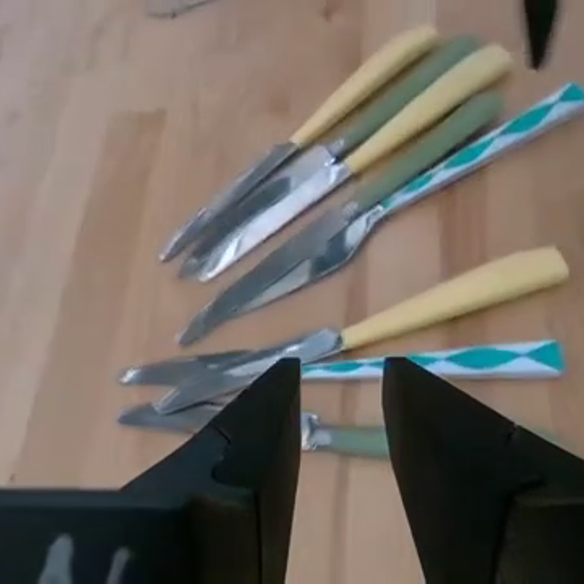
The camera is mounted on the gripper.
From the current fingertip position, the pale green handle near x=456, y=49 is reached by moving 86 mm right, 87 mm up and 245 mm forward.
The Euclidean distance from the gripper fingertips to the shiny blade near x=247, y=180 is 237 mm.
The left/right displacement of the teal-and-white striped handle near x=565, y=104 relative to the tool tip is 132 mm right.
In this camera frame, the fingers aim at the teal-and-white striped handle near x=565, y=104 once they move up.
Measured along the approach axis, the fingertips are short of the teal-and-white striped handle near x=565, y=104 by 196 mm.
